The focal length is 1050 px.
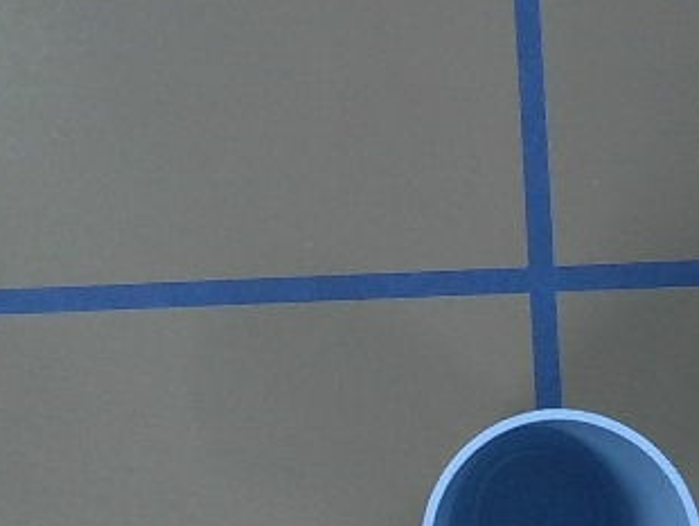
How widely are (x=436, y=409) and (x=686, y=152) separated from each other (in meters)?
0.140

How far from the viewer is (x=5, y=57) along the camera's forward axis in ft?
1.441

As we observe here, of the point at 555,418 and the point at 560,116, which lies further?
the point at 560,116

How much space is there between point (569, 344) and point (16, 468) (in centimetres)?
22.0

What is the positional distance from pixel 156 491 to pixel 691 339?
0.702 feet

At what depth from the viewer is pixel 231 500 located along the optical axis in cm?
40.6

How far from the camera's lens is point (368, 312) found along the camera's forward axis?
409 mm

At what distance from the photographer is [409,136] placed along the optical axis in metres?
0.415

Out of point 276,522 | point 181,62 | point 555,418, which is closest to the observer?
point 555,418

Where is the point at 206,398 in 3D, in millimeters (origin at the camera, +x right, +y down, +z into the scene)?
(-55, 53, 412)

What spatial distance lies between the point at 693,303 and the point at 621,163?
6.1 centimetres

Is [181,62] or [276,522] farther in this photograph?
[181,62]

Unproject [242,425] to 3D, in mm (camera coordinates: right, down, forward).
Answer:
(-41, 63, 409)

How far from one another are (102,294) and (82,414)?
47 mm

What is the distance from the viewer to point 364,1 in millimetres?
425

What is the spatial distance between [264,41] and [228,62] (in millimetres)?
17

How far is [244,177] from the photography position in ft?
1.382

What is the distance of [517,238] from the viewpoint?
1.330ft

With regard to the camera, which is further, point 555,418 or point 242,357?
point 242,357

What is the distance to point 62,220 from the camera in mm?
428

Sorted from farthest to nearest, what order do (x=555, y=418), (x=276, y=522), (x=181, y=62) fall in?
(x=181, y=62) > (x=276, y=522) > (x=555, y=418)

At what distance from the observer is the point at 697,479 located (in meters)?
0.386

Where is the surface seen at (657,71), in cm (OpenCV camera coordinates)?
(12.1, -7.5, 40.7)
